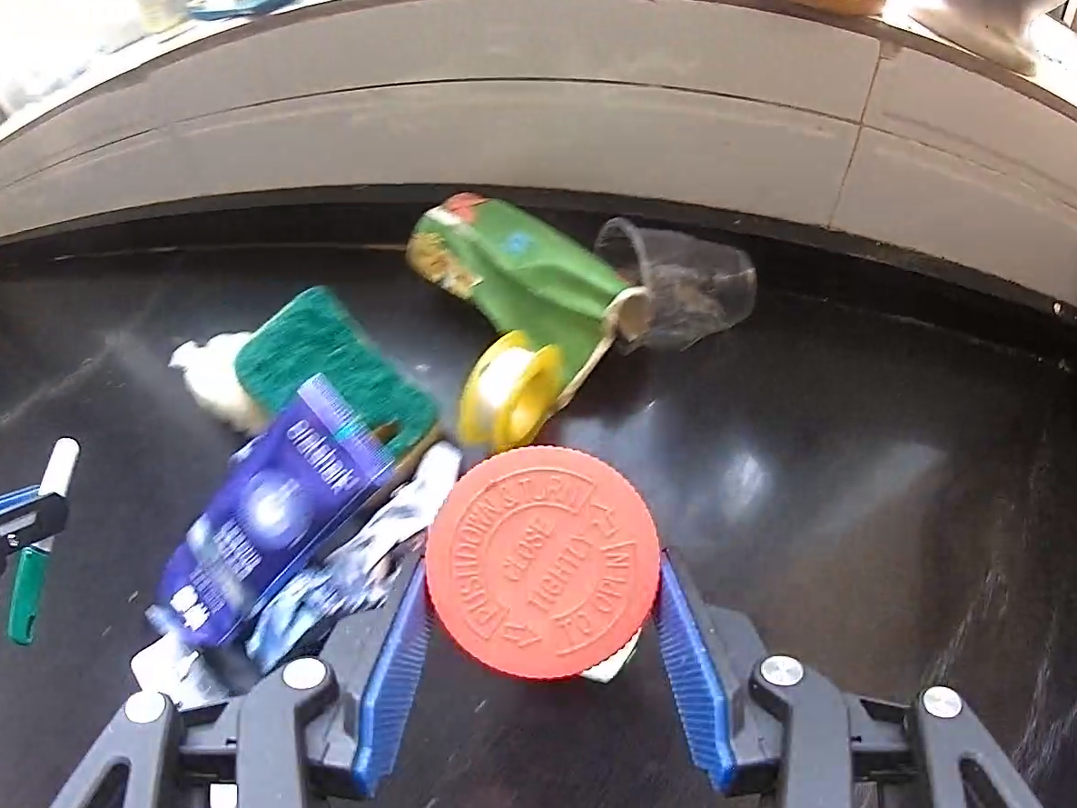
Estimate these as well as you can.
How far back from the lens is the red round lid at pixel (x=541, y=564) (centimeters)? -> It's roughly 11.1 cm from the lens.
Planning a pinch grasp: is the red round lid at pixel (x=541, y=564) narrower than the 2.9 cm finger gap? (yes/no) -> No.
